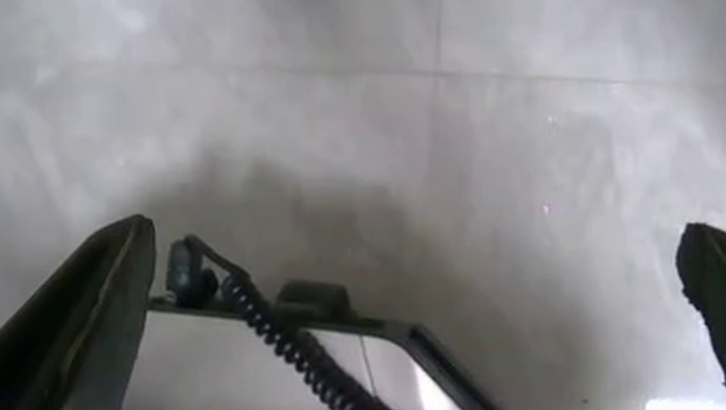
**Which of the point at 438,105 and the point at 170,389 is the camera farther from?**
The point at 438,105

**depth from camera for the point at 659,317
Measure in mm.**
Approx. 639 mm

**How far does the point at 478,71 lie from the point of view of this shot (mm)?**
Approx. 684 mm

